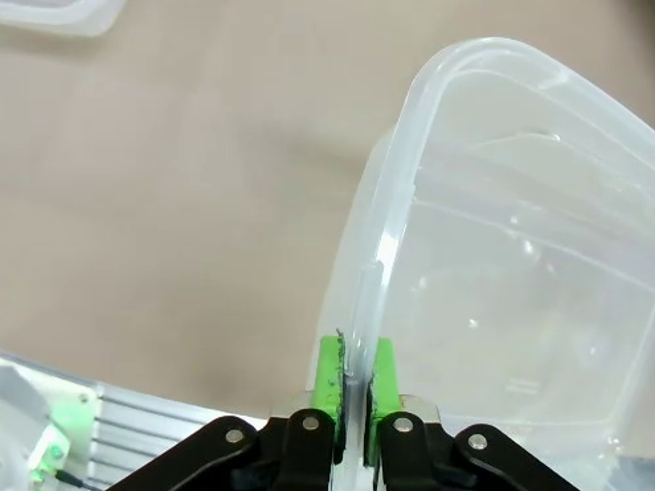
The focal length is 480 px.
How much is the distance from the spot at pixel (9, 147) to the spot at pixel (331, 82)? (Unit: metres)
It comes to 0.275m.

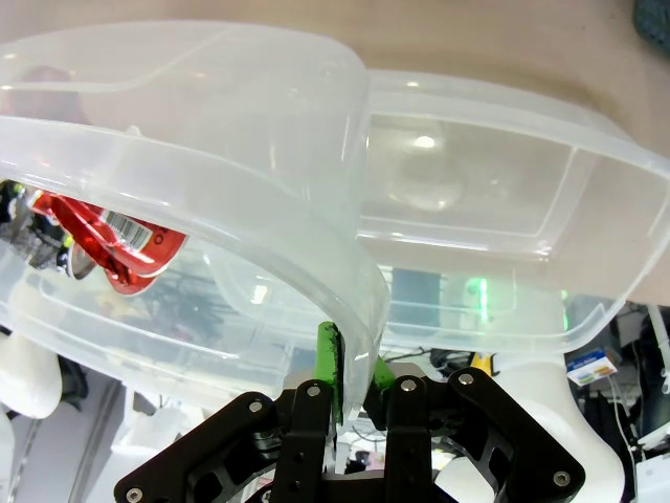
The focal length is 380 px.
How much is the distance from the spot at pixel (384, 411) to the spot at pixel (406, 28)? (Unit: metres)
It comes to 0.236m.

